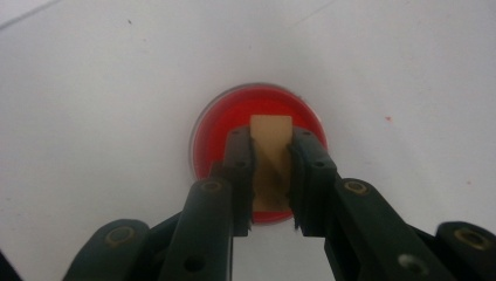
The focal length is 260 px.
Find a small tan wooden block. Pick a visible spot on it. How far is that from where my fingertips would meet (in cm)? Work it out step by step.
Where the fingertips would meet: pixel (267, 155), depth ≈ 11.2 cm
Small tan wooden block: pixel (270, 127), depth ≈ 9.4 cm
Forward = object depth - fingertip depth = 9.4 - 11.2 = -1.8 cm
Right of the fingertips ≈ 0.0 cm
Down from the fingertips ≈ -1.1 cm
Distance = √(forward² + right² + down²) = √((-1.8)² + 0.0² + (-1.1)²) = 2.1 cm
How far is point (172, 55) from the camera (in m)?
0.151
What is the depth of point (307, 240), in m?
0.160
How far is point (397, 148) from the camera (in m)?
0.170
